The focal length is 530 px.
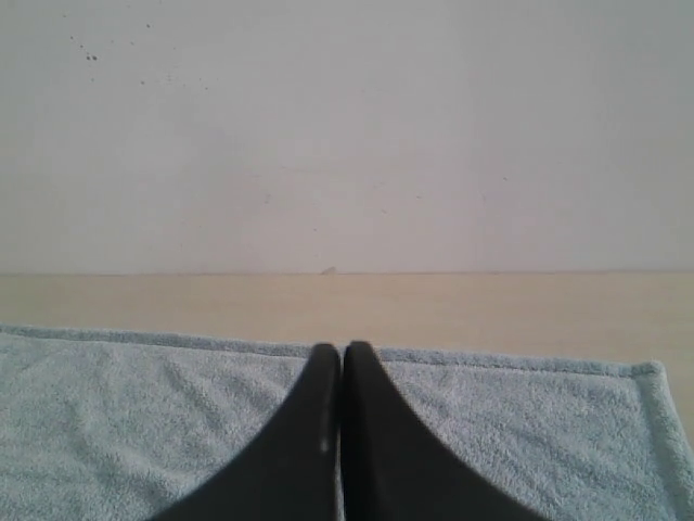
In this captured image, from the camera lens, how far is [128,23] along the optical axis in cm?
63.8

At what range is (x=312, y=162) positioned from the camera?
0.670m

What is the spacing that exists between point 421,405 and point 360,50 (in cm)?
38.0

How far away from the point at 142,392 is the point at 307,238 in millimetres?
286

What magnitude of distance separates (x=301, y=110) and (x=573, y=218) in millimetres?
343

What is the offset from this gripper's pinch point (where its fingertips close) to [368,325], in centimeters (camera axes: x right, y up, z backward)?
(2.5, -6.2, -47.7)

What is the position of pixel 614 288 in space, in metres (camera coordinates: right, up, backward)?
(0.301, -0.053, -0.605)

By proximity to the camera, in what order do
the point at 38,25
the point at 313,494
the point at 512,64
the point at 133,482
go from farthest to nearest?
the point at 38,25 > the point at 512,64 > the point at 133,482 > the point at 313,494

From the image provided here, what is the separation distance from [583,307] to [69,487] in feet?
1.672

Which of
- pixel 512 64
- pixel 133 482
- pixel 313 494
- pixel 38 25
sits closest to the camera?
pixel 313 494

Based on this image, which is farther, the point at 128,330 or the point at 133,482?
the point at 128,330

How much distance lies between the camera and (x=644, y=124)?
56.4 centimetres

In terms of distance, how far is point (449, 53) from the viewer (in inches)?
22.68

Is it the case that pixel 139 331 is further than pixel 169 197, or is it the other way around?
pixel 169 197

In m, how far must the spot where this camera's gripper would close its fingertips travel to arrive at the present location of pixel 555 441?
0.345

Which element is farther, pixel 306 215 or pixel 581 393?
pixel 306 215

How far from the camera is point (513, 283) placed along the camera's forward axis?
0.647m

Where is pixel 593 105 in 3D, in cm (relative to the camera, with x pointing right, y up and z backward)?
(26.1, 14.2, -56.7)

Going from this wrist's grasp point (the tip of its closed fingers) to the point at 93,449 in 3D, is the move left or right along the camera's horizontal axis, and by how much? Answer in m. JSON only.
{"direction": "left", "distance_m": 0.214}

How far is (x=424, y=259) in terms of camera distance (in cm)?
69.5

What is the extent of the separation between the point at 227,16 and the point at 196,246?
31.9 cm

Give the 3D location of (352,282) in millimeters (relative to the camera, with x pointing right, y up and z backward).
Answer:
(9, -55, -704)

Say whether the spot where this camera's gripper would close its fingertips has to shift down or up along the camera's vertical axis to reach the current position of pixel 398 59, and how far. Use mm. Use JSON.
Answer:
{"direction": "up", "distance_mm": 232}

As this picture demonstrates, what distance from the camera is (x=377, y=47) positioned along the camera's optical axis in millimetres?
589

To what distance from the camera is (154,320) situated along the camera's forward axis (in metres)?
0.674

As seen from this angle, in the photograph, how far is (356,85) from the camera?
613 mm
